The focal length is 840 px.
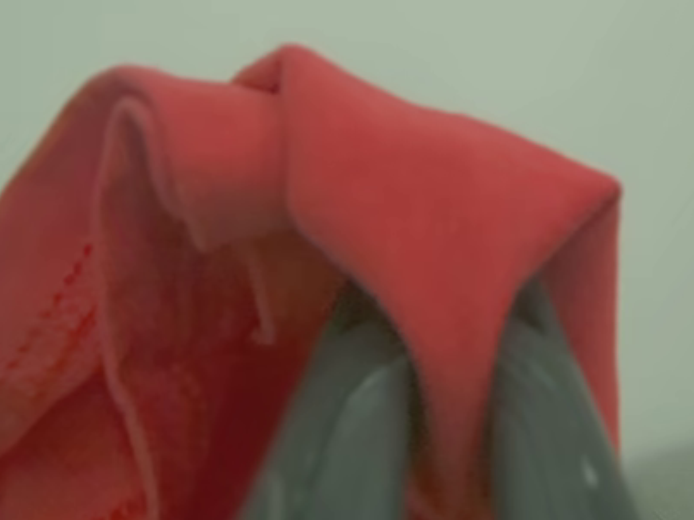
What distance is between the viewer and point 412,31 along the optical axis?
0.541m

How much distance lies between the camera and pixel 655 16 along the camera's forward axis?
605mm

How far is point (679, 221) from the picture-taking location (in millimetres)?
694

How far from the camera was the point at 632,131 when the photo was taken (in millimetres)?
640

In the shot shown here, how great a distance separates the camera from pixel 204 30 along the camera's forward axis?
496 mm

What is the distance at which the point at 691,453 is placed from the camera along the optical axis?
76.1 cm

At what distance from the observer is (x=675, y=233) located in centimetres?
69.9
